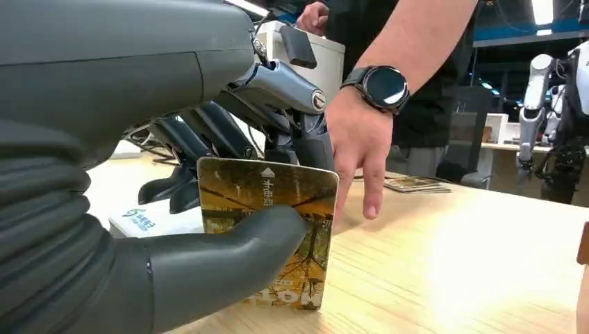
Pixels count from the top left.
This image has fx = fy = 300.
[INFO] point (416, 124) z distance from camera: 21.7 in.
